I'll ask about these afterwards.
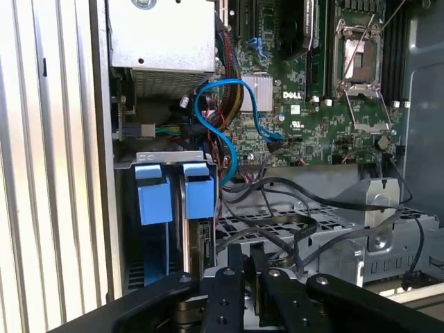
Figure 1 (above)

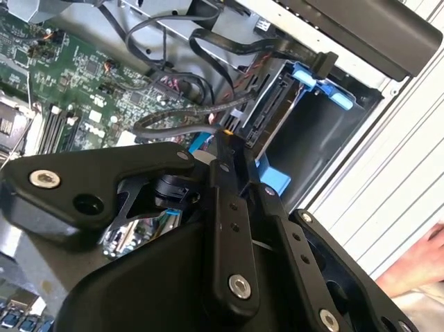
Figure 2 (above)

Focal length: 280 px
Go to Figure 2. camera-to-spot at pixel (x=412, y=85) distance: 12.9 inches
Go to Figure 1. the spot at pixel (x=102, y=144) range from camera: 6.2 inches
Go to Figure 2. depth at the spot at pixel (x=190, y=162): 4.4 inches
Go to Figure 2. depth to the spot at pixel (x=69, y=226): 2.5 inches
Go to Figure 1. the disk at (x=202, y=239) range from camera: 7.9 inches
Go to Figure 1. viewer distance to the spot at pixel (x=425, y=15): 14.9 inches
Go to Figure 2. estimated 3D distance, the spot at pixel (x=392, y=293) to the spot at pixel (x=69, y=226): 27.5 inches
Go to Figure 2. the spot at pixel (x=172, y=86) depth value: 12.6 inches
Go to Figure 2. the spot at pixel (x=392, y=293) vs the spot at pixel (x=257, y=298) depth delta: 20.1 inches
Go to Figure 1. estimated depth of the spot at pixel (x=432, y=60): 14.7 inches
